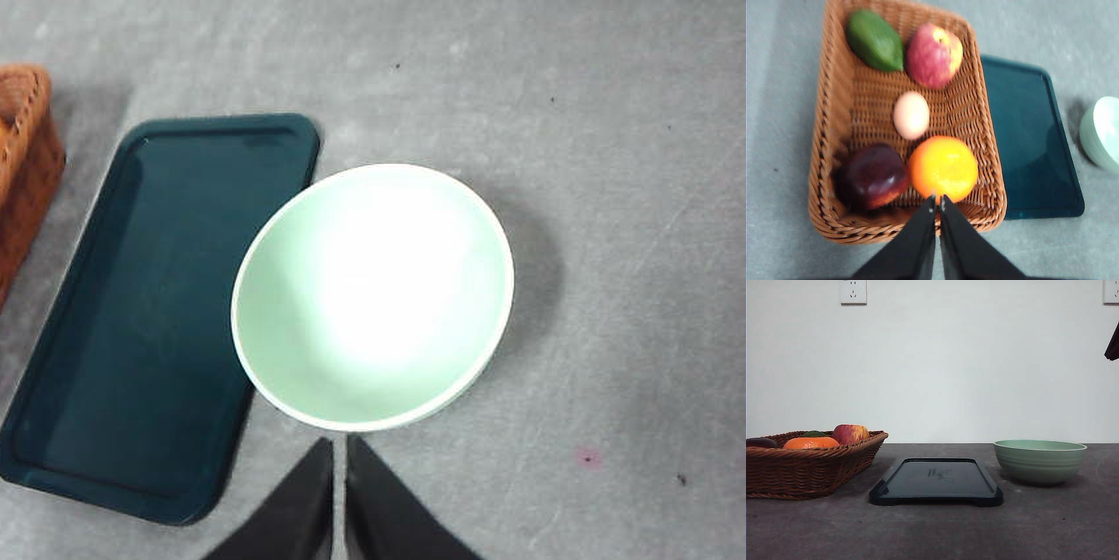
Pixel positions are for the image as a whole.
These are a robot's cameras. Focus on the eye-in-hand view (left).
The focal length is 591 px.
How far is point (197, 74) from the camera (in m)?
0.464
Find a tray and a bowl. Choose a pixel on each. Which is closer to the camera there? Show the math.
Tray: pixel (157, 308), depth ~ 37.9 cm
Bowl: pixel (373, 295), depth ~ 34.1 cm
Depths: 34.1 < 37.9
Answer: bowl
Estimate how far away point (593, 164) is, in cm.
32.4
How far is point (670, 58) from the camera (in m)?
0.334
